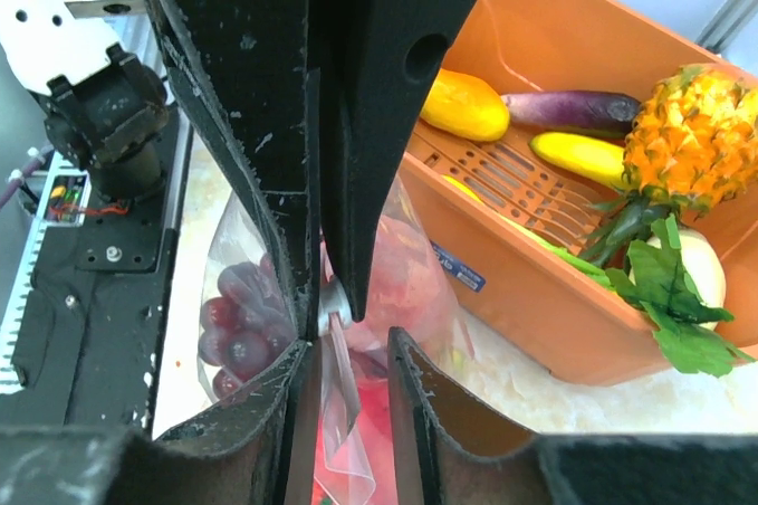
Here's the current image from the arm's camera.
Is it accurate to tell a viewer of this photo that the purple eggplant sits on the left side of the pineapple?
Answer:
yes
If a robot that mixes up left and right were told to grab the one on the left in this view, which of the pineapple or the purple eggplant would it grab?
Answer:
the pineapple
